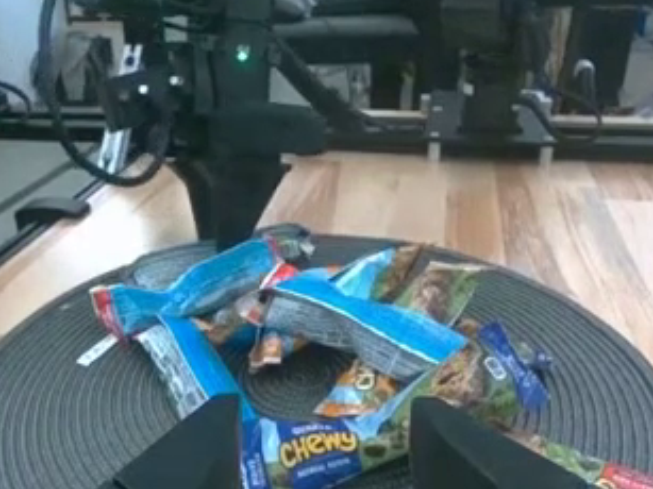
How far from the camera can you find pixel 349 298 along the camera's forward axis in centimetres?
35.5

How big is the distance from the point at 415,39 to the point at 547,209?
29.58 inches

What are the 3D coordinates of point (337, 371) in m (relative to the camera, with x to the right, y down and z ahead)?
(0.005, 0.069, 0.375)

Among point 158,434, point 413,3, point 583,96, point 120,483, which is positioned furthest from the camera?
point 413,3

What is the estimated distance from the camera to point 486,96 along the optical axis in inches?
28.22

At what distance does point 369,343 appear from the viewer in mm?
339

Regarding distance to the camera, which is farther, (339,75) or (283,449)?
(339,75)

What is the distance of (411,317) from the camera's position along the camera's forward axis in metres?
0.347

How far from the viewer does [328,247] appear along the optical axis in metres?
0.535

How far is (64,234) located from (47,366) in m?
0.219

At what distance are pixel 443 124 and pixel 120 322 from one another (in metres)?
0.453

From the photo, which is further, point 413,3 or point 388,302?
point 413,3

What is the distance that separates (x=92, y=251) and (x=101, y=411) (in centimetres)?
22.8

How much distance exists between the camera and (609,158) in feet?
2.391

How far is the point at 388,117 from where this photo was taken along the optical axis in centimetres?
80.9

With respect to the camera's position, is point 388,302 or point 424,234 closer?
point 388,302

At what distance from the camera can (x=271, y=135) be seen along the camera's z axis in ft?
1.405

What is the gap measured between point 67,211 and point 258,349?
1.023 ft

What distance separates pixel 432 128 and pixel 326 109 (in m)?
0.117

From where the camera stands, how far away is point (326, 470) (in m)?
0.282

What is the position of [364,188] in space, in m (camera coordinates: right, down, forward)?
(0.034, -0.052, 0.665)

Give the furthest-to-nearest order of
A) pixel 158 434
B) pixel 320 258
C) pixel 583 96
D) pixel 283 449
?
pixel 583 96, pixel 320 258, pixel 158 434, pixel 283 449

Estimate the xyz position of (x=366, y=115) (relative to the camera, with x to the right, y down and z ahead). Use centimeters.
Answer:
(4.3, -14.2, 79.4)
